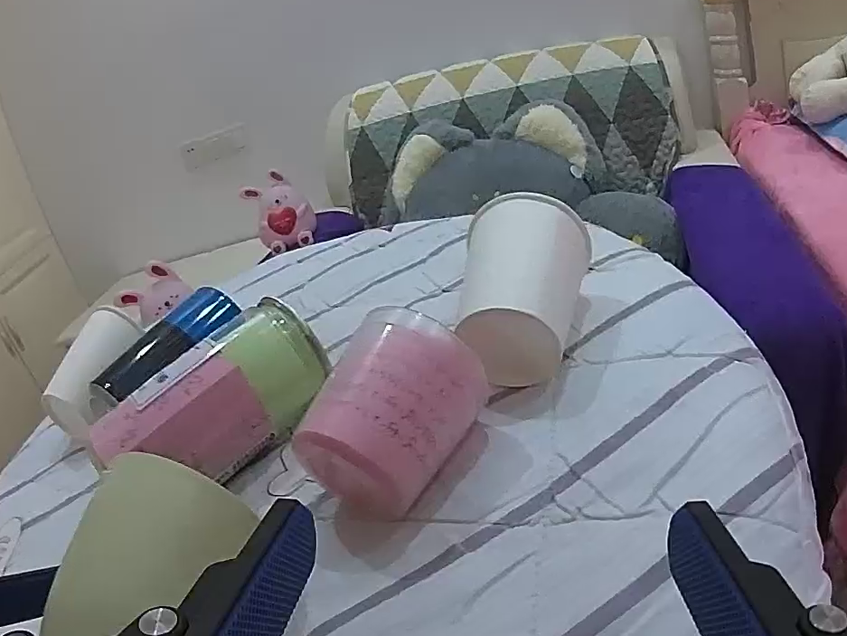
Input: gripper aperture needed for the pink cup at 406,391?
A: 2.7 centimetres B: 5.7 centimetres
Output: B
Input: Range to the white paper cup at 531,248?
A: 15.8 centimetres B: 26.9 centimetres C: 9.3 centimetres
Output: B
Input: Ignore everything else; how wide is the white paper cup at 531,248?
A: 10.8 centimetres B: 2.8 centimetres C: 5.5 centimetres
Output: C
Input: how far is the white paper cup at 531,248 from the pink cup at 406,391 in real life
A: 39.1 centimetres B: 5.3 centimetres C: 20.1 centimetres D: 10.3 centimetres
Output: D
